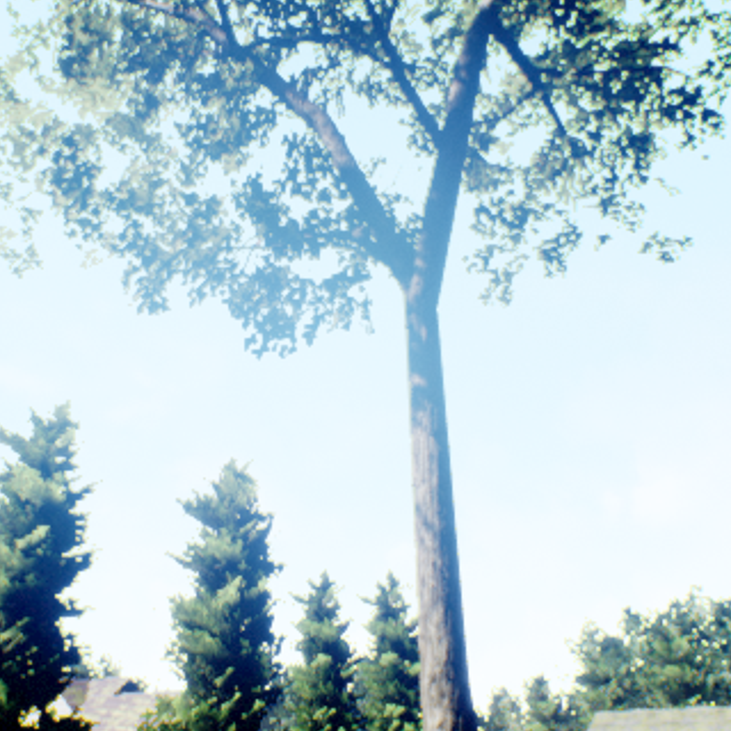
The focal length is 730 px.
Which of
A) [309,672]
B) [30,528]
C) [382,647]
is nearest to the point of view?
[30,528]

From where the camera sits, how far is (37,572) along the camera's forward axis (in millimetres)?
19006

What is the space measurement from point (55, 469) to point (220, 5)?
1448 cm

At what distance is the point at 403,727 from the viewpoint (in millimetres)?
37605

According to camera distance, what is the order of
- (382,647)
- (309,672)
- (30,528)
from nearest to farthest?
(30,528), (309,672), (382,647)

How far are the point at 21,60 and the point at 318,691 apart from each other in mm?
27984

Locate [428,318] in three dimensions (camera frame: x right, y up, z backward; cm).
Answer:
(82, 67, -1065)

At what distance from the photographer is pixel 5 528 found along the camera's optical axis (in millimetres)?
19957

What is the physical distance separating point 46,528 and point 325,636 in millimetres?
16893

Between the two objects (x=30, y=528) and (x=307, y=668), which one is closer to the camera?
(x=30, y=528)

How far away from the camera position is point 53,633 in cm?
1885

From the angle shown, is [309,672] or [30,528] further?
[309,672]

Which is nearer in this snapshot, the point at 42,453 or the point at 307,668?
the point at 42,453

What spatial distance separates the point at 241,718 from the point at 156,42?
892 inches

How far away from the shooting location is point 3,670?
1826cm

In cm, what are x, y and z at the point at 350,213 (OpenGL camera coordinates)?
(-36, 281, -1352)

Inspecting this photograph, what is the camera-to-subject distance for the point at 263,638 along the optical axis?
90.0 ft

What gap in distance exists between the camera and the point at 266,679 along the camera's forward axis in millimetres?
26400

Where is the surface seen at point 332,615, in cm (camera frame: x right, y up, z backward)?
(-174, -1143, -3377)

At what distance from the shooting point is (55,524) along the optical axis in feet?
67.2

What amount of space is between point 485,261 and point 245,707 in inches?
716

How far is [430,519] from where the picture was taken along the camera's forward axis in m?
9.33

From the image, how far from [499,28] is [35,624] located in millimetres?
17792
